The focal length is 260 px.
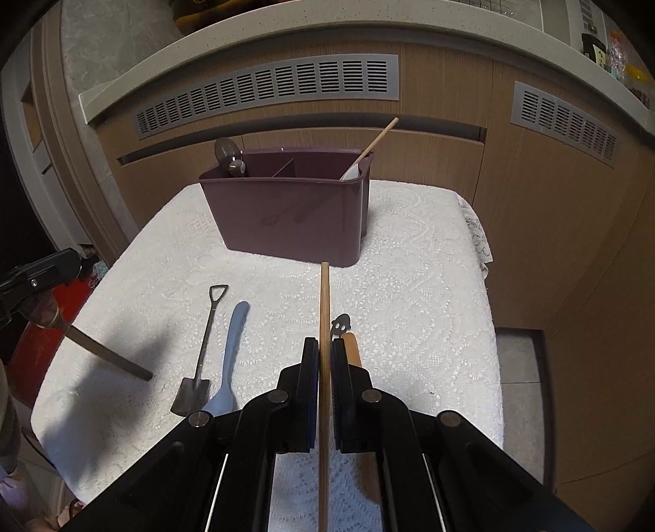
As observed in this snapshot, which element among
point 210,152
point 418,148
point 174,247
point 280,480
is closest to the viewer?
point 280,480

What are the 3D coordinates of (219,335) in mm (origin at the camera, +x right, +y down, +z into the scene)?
(-106, 67, 229)

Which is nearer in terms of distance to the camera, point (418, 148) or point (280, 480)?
point (280, 480)

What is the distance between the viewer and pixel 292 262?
29.6 cm

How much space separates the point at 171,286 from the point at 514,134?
0.568 metres

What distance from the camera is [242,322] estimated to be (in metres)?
0.238

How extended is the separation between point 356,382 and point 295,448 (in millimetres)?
35

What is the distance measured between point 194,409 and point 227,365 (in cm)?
5.0

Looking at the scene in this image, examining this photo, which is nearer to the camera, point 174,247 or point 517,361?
point 174,247

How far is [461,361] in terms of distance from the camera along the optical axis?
7.54 inches

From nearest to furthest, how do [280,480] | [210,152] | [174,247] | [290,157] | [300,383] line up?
[300,383] < [280,480] < [290,157] < [174,247] < [210,152]

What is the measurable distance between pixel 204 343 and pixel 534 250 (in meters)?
0.631

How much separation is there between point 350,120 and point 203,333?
386mm

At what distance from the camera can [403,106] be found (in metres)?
0.339

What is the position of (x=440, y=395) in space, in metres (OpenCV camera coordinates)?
(0.091, 0.102, 0.173)

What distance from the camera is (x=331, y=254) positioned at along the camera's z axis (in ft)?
0.901

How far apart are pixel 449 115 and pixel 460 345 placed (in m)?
0.345

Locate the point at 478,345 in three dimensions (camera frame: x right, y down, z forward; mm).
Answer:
(139, 71, 200)

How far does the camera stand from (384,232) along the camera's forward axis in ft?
1.059

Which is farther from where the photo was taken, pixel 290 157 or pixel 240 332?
pixel 290 157

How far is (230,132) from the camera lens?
0.436 m

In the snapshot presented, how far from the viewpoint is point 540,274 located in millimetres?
472

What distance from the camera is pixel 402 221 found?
1.113 ft
